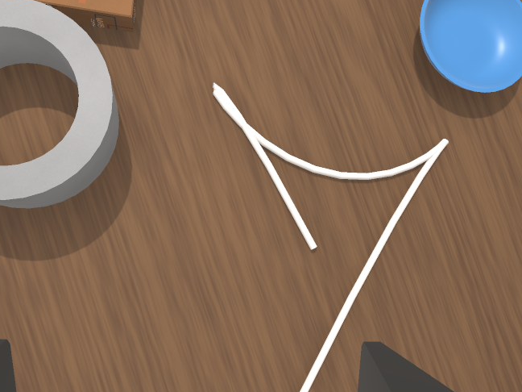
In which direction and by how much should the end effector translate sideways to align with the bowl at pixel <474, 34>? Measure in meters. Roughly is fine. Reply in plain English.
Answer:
Close to 0.19m to the right.
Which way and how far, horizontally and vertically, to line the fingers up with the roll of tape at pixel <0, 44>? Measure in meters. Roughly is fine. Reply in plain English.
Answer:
Translate 0.13m to the left and 0.08m up.
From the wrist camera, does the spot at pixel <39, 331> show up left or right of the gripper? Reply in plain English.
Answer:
Left!
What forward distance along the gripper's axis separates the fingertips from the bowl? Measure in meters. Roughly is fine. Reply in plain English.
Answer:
0.28m.
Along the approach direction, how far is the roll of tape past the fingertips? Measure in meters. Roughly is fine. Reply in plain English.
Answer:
Approximately 0.19m.
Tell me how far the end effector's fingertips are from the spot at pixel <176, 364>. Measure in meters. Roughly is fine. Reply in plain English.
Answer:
The spot at pixel <176, 364> is 0.20m away.
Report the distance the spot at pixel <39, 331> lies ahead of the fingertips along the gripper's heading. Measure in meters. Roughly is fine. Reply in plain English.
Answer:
0.16m in the pointing direction.
